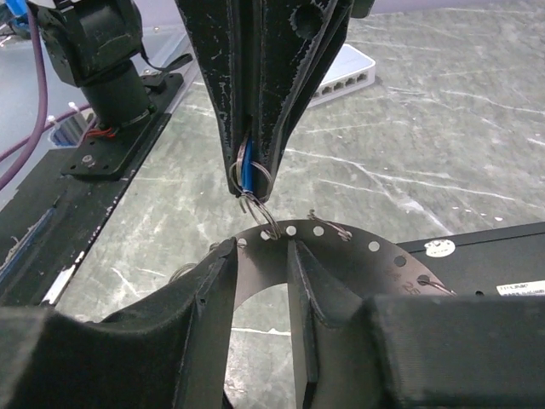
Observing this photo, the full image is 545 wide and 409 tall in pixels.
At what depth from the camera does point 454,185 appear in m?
0.295

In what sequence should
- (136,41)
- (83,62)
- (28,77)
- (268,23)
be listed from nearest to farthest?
(268,23) → (83,62) → (136,41) → (28,77)

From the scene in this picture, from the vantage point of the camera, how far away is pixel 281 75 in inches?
4.15

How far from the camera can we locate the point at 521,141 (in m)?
0.316

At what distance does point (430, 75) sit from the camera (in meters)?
0.410

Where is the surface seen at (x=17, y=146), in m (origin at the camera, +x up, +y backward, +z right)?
(0.070, -0.441, -0.305)

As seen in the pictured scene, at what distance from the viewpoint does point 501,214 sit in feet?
0.881

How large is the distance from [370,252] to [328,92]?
0.298 meters

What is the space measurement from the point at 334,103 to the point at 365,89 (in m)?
0.043

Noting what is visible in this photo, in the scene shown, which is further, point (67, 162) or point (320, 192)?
point (67, 162)

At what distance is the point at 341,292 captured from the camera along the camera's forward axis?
89 millimetres

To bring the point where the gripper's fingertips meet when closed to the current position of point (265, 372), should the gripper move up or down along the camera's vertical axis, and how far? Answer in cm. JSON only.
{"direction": "down", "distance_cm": 8.2}

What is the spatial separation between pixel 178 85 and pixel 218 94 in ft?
1.323

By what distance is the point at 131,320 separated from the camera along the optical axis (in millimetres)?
68

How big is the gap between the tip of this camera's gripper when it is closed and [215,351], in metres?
0.056

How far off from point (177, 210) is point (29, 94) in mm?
392

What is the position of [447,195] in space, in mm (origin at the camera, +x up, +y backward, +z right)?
(7, -289, 138)

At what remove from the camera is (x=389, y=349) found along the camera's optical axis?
3.1cm

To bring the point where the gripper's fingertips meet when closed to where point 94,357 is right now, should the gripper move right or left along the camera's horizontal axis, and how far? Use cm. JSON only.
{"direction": "left", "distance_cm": 1.6}

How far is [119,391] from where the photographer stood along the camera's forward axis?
0.158ft

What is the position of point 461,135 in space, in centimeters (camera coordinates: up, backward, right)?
(6.4, -33.5, 17.3)

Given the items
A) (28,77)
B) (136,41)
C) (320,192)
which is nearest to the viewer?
(320,192)

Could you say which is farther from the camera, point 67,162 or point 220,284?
point 67,162

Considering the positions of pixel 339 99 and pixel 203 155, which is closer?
pixel 203 155

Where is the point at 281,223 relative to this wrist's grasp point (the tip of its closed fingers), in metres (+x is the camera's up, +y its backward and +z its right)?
(0.010, -0.007, 0.008)

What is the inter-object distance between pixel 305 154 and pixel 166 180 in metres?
0.137

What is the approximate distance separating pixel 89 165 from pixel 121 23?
0.466ft
